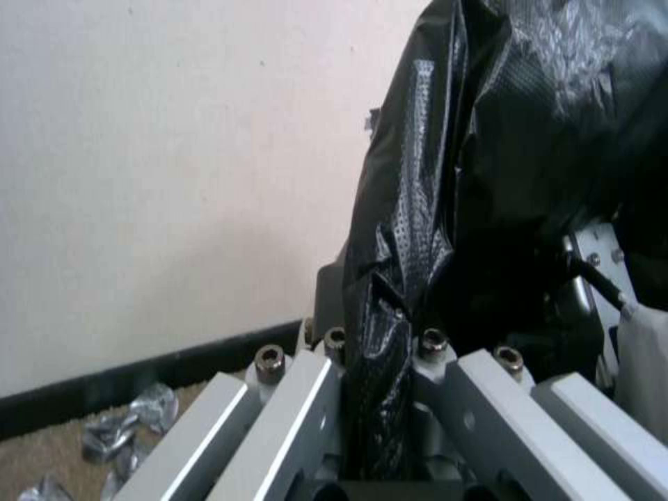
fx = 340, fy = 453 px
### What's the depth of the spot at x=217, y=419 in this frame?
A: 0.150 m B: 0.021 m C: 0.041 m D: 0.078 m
D

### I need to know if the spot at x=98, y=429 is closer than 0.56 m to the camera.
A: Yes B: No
A

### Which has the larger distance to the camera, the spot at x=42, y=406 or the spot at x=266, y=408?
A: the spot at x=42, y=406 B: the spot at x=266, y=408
A

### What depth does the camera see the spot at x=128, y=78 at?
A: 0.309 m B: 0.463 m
A

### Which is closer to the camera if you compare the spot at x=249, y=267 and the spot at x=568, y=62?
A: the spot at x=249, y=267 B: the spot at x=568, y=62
B

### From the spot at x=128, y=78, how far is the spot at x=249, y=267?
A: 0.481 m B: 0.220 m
B

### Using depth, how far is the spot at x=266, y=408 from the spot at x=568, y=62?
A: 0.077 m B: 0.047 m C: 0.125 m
C

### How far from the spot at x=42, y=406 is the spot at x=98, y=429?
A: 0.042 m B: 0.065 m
B

